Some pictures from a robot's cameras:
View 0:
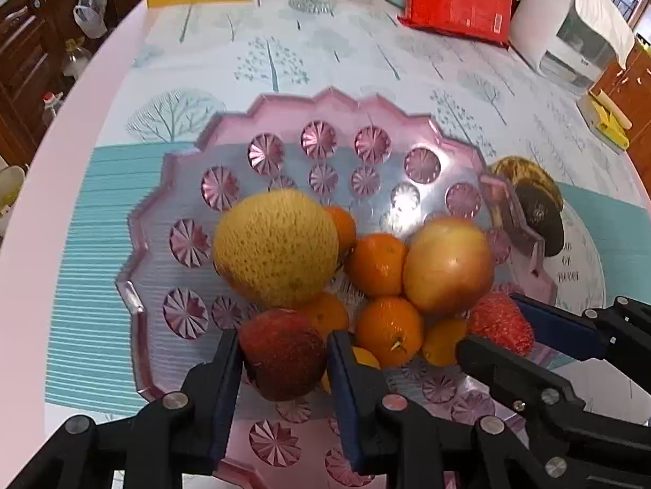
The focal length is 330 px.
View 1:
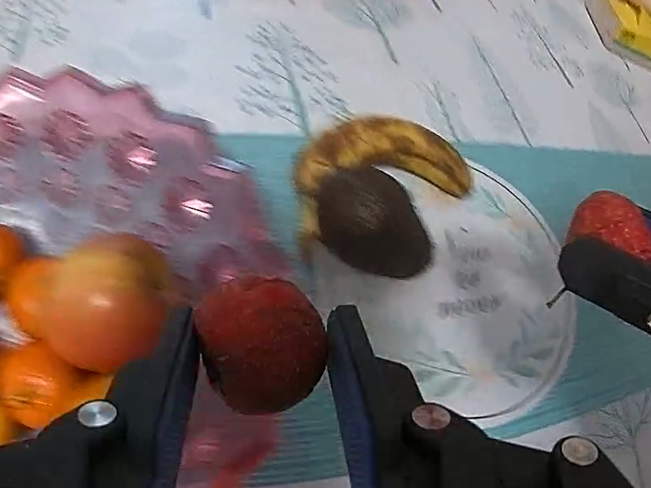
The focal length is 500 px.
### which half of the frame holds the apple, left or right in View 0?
Right.

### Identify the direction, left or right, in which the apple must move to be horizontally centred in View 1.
Right.

